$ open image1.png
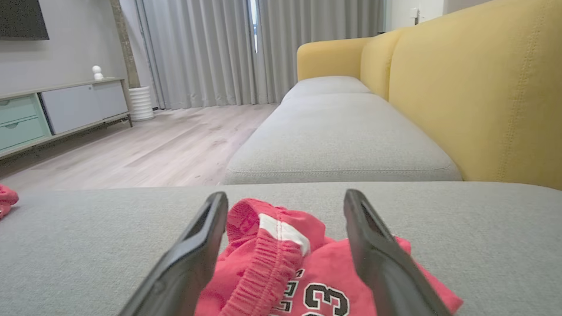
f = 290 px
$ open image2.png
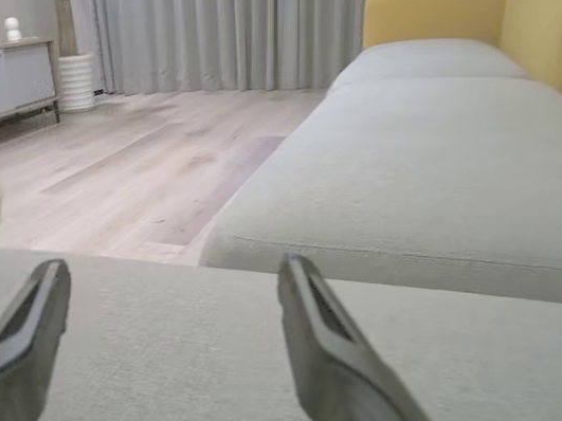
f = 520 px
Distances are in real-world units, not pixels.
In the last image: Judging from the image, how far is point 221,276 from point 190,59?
3.62 m
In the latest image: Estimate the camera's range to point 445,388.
0.30 m
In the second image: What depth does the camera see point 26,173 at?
2.04 m
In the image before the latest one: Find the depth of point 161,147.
2.23 m
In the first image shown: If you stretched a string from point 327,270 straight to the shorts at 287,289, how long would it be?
0.03 m
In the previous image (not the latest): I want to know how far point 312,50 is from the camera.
2.78 m
